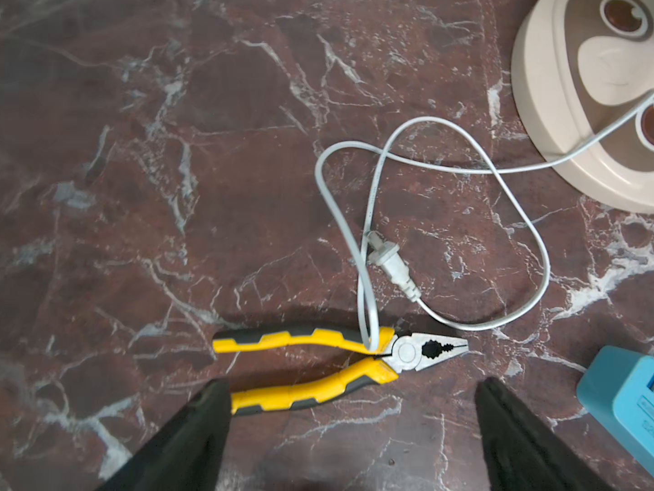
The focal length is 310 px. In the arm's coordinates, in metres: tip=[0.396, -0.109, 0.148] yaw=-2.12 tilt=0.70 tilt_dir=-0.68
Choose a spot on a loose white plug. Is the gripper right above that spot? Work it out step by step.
Loose white plug: pixel (388, 266)
Spot straight below the gripper: (334, 336)
Offset right in the picture ≈ 0.037 m
Offset up in the picture ≈ 0.044 m
Picture right, in the arm's axes = (cos(yaw), sin(yaw)) = (cos(-2.12), sin(-2.12)) = (-0.522, -0.853)
Picture up, in the arm's axes = (-sin(yaw), cos(yaw)) = (0.853, -0.522)
Move = offset right × picture right + offset up × picture up = 0.037 × (-0.522, -0.853) + 0.044 × (0.853, -0.522) = (0.018, -0.055) m
Target = tip + move = (0.396, -0.109) + (0.018, -0.055) = (0.414, -0.164) m
Length of the move = √(0.018² + (-0.055)²) = 0.058 m
Lined up (within 0.02 m)? 0.058 ≥ 0.02, so no
